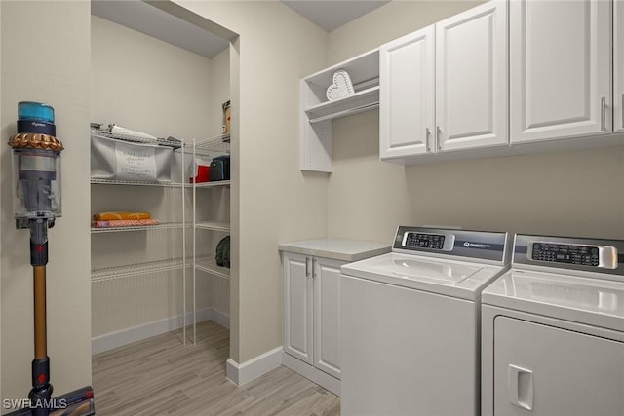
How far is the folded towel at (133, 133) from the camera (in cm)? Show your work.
Edges: (109, 125), (157, 139)
Physical size: about 37.9 cm
Apparent size = sqrt((157 - 109)^2 + (139 - 125)^2) = 50 px
Focal length: about 310 px
Distance from the camera = focal length * physical size / apparent size = 310 * 37.9 / 50 = 235.0 cm
